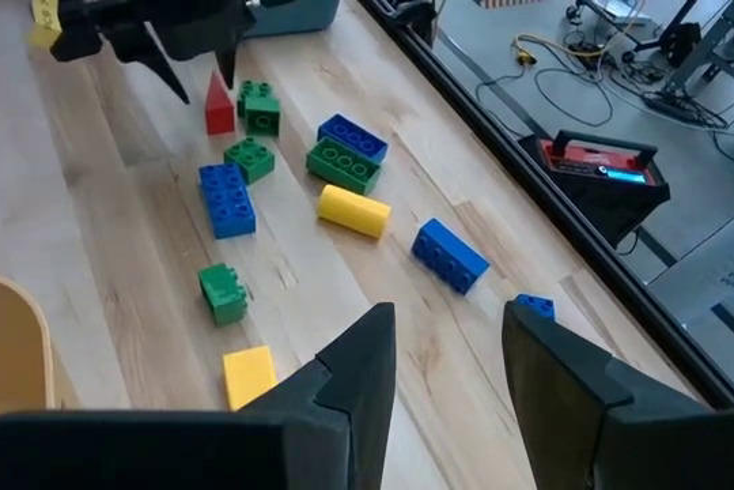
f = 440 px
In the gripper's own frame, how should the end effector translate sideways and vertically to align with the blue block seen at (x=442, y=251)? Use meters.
It's 0.021 meters to the right and 0.078 meters down in the gripper's frame.
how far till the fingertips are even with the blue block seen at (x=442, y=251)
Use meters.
About 0.253 meters along the axis.
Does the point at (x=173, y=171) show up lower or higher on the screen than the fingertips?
In the image, the point at (x=173, y=171) appears higher than the fingertips.
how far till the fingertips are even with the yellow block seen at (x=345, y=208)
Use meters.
About 0.272 meters along the axis.
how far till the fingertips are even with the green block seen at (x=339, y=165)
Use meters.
About 0.319 meters along the axis.
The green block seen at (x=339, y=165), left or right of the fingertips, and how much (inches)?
My estimate is 2.8 inches to the left.
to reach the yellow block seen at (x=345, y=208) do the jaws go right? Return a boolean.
false
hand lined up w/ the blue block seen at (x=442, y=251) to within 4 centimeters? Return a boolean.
false
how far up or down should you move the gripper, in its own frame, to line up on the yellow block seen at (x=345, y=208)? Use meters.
It's 0.047 meters down.
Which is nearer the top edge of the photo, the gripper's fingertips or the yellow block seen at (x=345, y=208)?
The yellow block seen at (x=345, y=208) is closer to the top edge than the gripper's fingertips.
